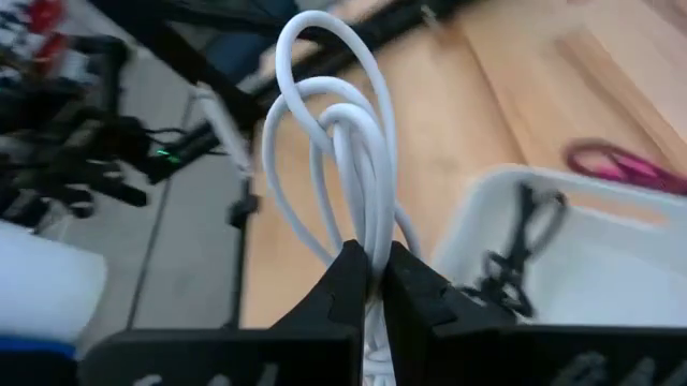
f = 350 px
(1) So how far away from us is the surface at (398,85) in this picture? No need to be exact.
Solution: The surface at (398,85) sits about 42cm away.
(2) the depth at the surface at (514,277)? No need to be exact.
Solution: It's 26cm away.
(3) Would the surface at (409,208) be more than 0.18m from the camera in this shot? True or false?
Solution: true
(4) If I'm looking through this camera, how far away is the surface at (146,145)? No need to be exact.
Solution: It's about 64cm away.
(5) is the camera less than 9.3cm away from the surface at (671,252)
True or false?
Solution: false
